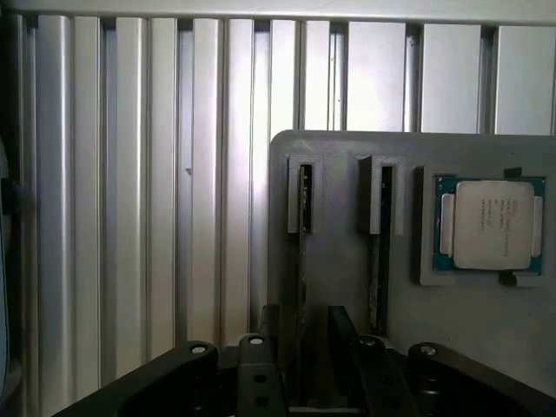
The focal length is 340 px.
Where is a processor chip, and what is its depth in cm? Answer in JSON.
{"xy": [495, 210], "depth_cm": 15.9}
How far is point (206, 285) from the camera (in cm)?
18.3
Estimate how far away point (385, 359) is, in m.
0.10
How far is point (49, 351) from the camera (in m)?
0.18
